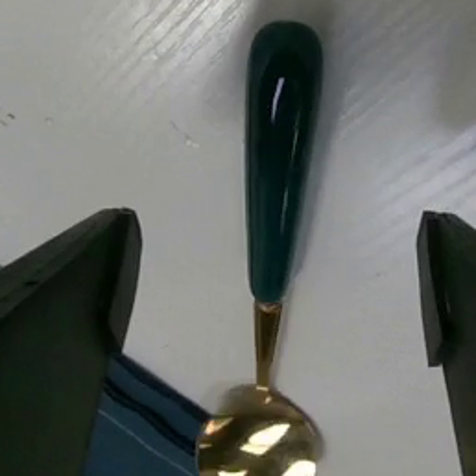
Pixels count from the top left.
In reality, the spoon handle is 1.4 cm wide.
